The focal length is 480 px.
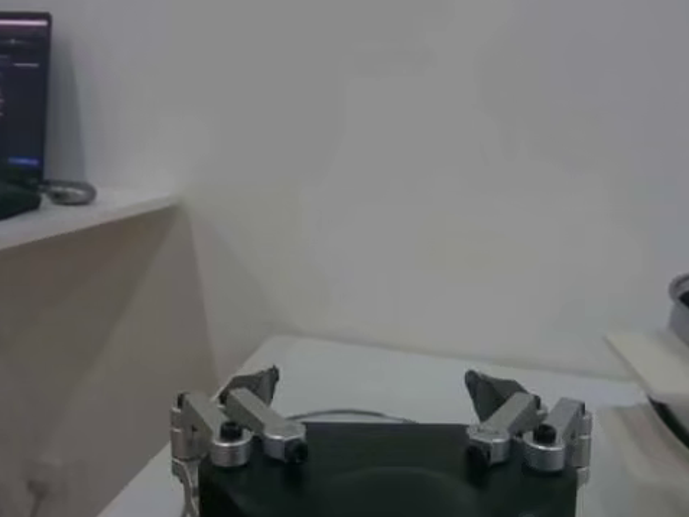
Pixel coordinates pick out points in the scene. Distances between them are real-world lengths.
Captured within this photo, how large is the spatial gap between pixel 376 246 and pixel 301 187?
0.450 ft

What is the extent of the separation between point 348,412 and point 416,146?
351 mm

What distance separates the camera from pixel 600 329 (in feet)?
2.049

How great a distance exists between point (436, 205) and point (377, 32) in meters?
0.238

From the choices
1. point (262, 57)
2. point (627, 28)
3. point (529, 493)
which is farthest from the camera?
point (262, 57)

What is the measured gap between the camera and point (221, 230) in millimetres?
733

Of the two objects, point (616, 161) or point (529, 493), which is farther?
point (616, 161)

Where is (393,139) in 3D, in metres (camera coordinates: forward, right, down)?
(0.644, 0.066, -0.160)

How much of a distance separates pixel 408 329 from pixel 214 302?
1.015 ft

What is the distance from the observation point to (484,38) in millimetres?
593

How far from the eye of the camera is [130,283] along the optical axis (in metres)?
0.794

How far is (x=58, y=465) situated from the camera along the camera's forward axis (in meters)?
0.925

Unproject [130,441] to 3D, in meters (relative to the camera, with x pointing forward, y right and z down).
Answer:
(0.866, -0.390, 0.333)

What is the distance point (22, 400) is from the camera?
2.988 ft

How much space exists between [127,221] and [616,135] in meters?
0.714

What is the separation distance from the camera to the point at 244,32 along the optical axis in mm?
666

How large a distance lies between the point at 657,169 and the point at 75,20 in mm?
842

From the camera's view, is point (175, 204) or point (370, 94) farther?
point (175, 204)

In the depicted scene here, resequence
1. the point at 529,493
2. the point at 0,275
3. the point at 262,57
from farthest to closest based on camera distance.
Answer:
1. the point at 0,275
2. the point at 262,57
3. the point at 529,493

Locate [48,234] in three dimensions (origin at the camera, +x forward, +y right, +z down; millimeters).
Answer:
(521, -321, -26)

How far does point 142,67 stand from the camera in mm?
714

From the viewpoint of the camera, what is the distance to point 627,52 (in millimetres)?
559
